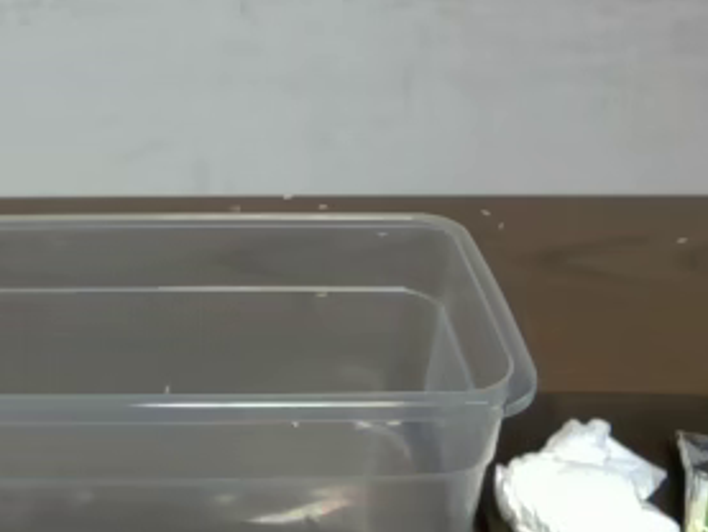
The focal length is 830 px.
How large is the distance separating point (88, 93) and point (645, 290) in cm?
38.6

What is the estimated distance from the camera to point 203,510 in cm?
25.7

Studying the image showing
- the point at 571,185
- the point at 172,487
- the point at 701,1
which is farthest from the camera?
the point at 571,185

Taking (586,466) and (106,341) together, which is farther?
(106,341)

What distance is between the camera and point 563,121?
0.61 m

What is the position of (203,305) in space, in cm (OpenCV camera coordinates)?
(-6.6, 1.7, 35.6)

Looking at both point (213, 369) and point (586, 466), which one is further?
point (213, 369)

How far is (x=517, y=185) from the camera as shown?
0.63 m

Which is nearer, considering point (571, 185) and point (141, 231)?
point (141, 231)

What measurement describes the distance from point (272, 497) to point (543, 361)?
219 mm

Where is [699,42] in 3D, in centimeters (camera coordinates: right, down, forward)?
(22.5, -14.7, 59.4)

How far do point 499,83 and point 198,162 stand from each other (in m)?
0.22

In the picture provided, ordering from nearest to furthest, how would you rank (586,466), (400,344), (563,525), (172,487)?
(172,487) < (563,525) < (586,466) < (400,344)

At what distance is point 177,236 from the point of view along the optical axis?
0.34m

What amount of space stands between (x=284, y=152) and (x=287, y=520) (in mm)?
380

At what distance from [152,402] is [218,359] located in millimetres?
140

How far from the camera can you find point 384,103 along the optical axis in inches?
23.37

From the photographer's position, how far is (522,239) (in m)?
0.57

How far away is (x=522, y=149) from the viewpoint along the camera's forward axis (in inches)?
24.36

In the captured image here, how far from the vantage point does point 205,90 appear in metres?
0.58

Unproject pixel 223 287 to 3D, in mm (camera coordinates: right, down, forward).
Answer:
(-57, 9, 353)

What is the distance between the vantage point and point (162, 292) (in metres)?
0.35

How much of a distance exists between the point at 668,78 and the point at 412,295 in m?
0.34
